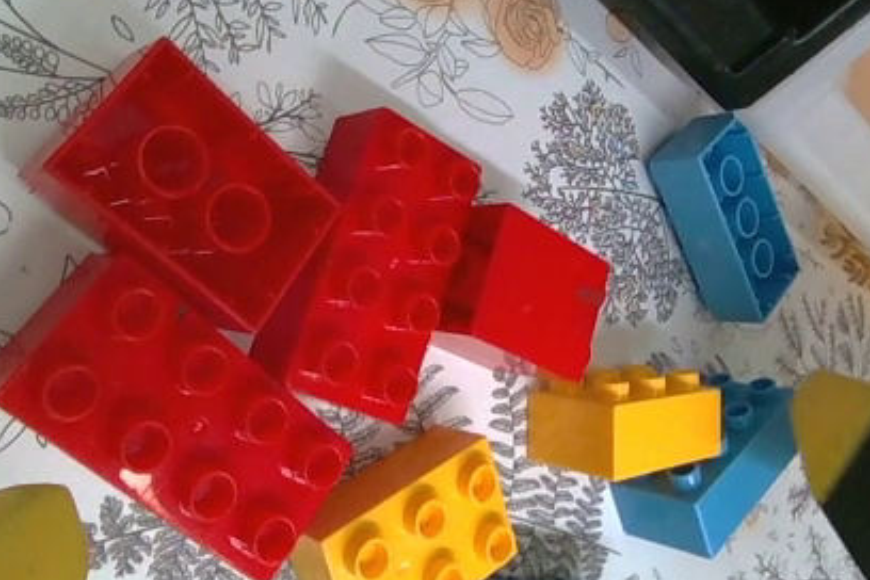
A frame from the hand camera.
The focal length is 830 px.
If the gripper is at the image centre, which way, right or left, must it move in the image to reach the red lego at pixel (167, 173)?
left

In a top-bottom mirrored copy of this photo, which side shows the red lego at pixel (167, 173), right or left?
left

